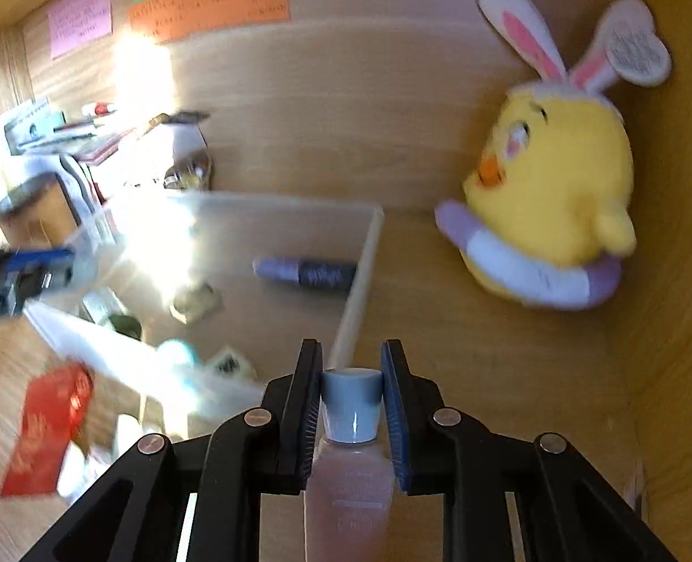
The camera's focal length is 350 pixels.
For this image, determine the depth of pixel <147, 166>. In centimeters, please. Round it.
Somewhere near 32 cm.
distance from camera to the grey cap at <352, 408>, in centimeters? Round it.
Estimated at 10 cm.
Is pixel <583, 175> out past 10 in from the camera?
No
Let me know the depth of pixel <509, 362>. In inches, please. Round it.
9 in or so.
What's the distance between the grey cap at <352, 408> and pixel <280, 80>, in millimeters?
I get 329 mm.
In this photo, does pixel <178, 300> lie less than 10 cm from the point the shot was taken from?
No
